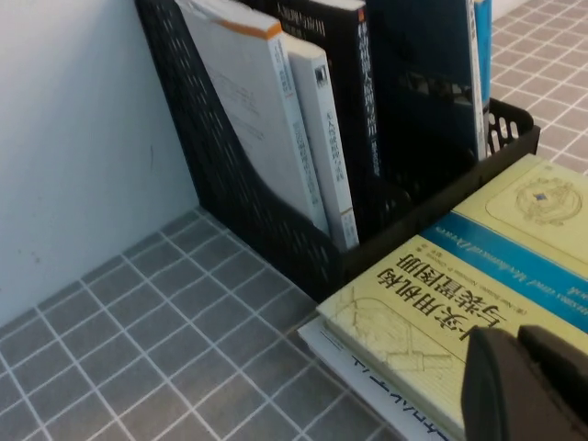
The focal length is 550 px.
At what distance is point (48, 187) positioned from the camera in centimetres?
54.4

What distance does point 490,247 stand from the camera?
1.573ft

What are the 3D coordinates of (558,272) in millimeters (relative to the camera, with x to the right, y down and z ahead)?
(215, 36, 451)

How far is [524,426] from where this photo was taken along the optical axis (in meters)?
0.076

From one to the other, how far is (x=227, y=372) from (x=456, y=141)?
1.006ft

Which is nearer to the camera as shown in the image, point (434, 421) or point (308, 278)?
point (434, 421)

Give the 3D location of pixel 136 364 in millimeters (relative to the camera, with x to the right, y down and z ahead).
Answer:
(-142, 126, 515)

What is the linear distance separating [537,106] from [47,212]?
25.39 inches

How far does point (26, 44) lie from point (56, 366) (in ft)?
0.950

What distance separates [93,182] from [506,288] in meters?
0.408

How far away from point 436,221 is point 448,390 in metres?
0.166

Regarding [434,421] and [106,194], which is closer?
[434,421]

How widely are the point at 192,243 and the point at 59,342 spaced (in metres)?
0.174

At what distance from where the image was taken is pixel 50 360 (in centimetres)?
52.9

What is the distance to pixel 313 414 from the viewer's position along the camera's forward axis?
0.452 meters

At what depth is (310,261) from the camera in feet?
1.666

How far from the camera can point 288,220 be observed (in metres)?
0.504

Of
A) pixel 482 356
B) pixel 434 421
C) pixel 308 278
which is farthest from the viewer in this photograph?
pixel 308 278

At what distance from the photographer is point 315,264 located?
50.2 centimetres

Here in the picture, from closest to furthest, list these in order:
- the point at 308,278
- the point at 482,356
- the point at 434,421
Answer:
the point at 482,356 → the point at 434,421 → the point at 308,278

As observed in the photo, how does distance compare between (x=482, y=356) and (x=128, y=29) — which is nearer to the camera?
(x=482, y=356)

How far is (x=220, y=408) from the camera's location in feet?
1.535

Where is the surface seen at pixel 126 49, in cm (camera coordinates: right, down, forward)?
(-15.8, -17.3, 53.8)
